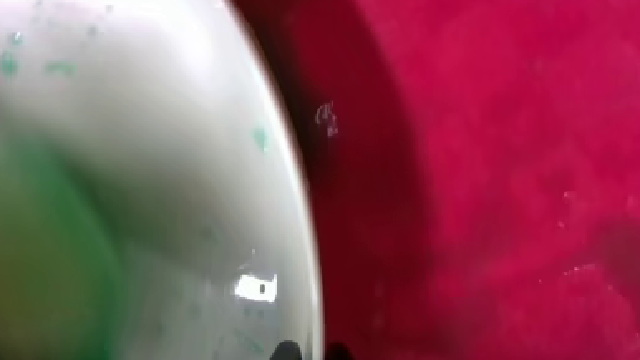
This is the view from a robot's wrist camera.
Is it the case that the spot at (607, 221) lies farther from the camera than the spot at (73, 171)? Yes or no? No.
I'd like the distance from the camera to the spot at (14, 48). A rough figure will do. 105 millimeters.
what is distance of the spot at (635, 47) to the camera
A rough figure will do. 78 millimeters.
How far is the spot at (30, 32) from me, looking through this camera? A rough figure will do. 103 millimeters.
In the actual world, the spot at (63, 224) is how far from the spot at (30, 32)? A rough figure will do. 40 millimeters.
